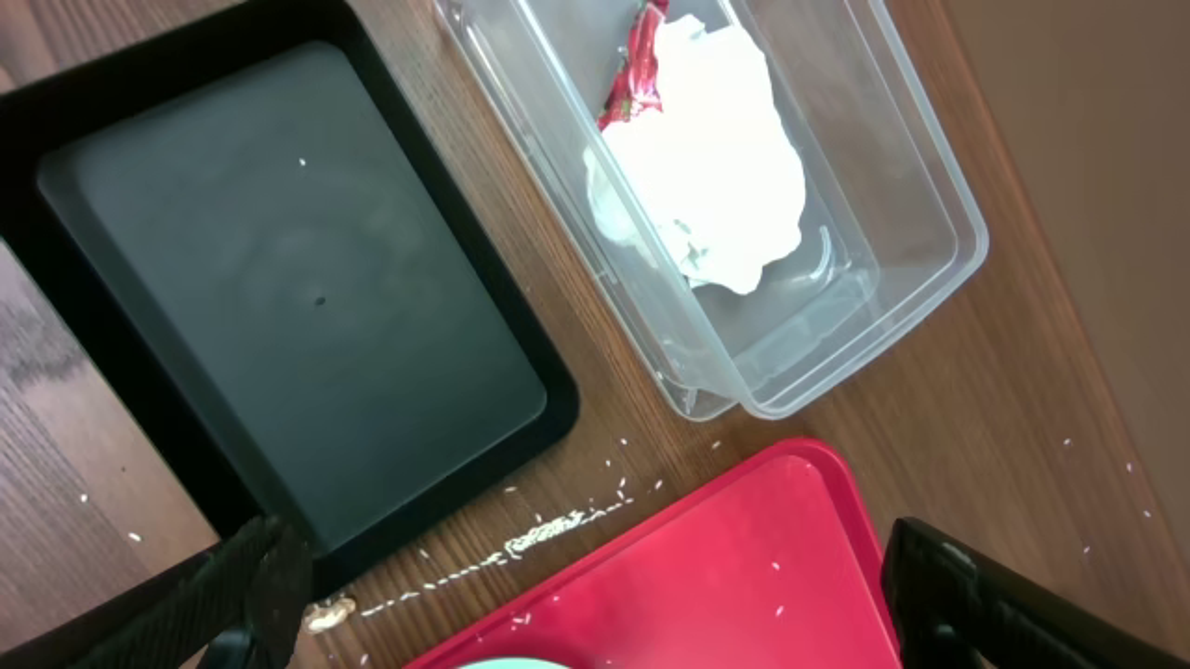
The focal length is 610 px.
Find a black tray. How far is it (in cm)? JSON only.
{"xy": [242, 231], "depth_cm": 32.1}
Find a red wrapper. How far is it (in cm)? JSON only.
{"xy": [634, 95], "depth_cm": 36.1}
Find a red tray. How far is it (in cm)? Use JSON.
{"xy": [737, 584], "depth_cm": 40.5}
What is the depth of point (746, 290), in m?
0.381
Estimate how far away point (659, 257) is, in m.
0.288
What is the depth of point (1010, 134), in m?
0.486
